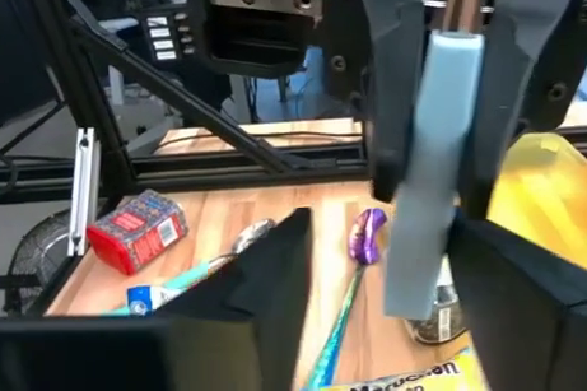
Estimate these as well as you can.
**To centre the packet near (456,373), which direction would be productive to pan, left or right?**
right

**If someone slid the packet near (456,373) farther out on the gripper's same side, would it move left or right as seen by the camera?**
right

